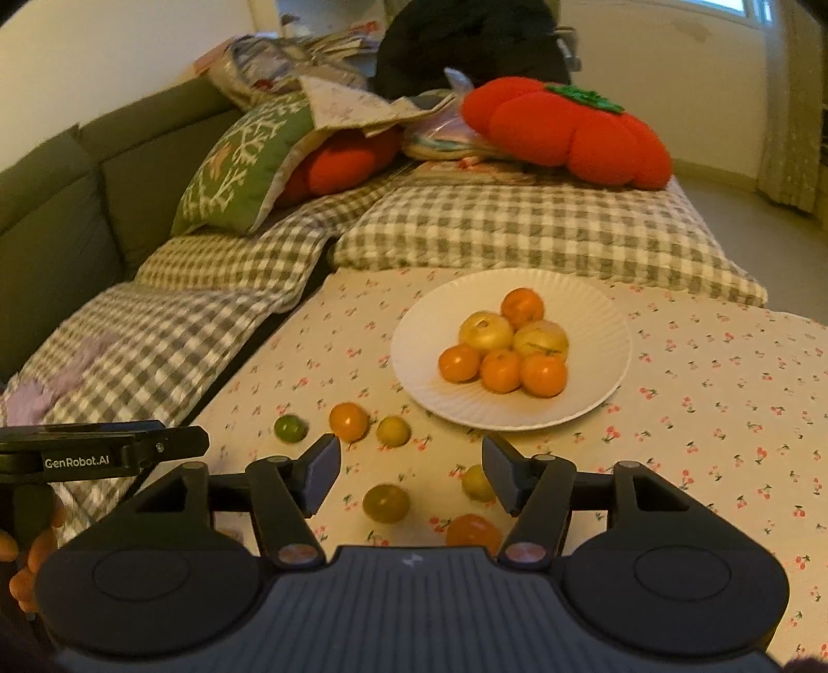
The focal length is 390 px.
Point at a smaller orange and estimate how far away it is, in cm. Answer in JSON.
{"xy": [544, 375], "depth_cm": 27.7}
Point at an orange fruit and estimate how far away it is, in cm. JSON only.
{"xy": [501, 365], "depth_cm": 30.3}
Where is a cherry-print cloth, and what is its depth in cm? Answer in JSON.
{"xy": [720, 403], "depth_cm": 26.8}
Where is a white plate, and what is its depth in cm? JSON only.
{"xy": [593, 323], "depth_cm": 33.0}
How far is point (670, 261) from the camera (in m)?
0.378
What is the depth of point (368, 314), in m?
0.461
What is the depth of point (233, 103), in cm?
82.6
